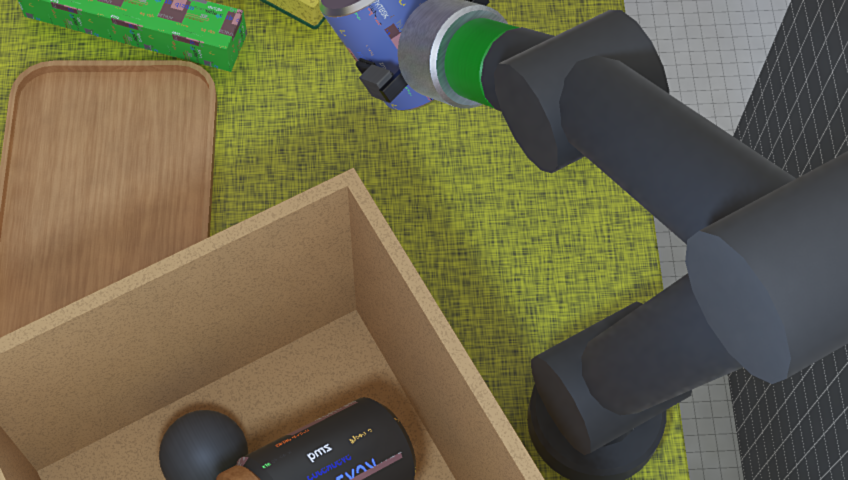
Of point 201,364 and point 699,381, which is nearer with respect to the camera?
point 699,381

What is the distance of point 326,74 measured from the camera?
4.126 ft

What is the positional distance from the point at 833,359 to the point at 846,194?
0.987 meters

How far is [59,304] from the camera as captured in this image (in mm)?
1155

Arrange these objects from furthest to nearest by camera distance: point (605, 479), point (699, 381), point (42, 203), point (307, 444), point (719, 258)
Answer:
point (42, 203) > point (605, 479) > point (307, 444) > point (699, 381) > point (719, 258)

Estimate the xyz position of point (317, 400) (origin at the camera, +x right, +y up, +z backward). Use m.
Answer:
(-0.084, -0.127, -1.123)

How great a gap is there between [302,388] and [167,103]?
292 millimetres

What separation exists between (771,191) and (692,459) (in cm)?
138.6

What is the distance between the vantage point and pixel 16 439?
1026mm

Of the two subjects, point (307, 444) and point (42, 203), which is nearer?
point (307, 444)

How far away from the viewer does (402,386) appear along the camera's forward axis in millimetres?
1123

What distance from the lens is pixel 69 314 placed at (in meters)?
0.918

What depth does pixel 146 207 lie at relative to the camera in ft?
3.918

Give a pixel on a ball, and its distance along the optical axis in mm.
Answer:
(201, 446), 1037 mm

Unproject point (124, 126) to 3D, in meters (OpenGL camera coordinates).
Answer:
(-0.260, 0.098, -1.228)

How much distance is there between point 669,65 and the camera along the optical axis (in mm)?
2299

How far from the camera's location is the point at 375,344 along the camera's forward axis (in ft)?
3.754

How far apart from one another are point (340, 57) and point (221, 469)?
0.408 metres
